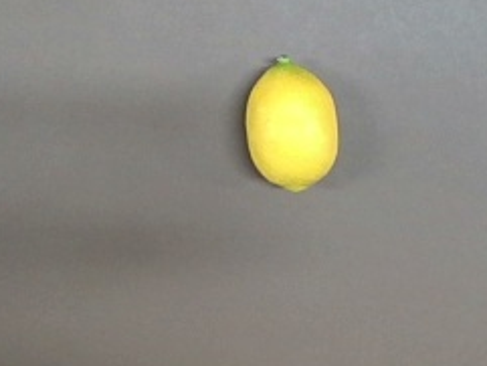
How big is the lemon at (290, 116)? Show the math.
True size ≈ 9.3 cm
Edge pixels: (285, 57), (297, 192)
Apparent size = √((297 - 285)² + (192 - 57)²) = 136 px
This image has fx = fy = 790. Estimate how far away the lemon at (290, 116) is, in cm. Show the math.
Depth = focal length · true size / apparent size = 790 · 9.3 / 136 = 54.0 cm
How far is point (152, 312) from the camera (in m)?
0.59
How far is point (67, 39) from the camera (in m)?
0.56
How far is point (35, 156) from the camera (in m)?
0.57
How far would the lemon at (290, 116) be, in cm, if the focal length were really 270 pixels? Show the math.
Depth = focal length · true size / apparent size = 270 · 9.3 / 136 = 18.5 cm
